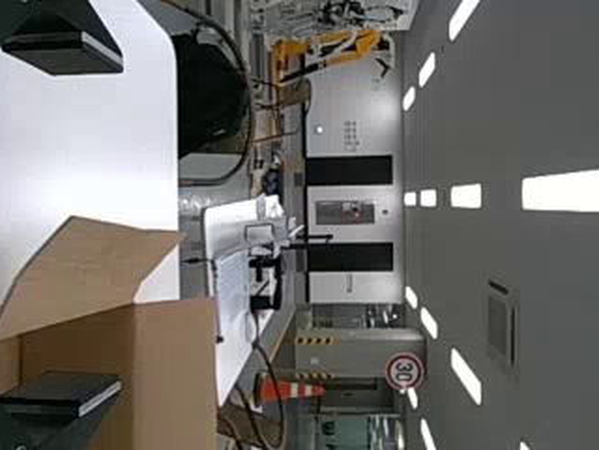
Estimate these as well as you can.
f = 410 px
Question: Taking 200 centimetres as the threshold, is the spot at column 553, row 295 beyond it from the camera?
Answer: yes

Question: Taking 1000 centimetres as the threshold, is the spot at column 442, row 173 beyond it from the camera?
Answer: no

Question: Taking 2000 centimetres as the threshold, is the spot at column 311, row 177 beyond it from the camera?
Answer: no

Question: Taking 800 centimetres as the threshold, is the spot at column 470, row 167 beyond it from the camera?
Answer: no

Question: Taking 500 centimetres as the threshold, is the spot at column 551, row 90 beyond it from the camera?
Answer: no

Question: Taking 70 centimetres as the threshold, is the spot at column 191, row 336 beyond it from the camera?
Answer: no

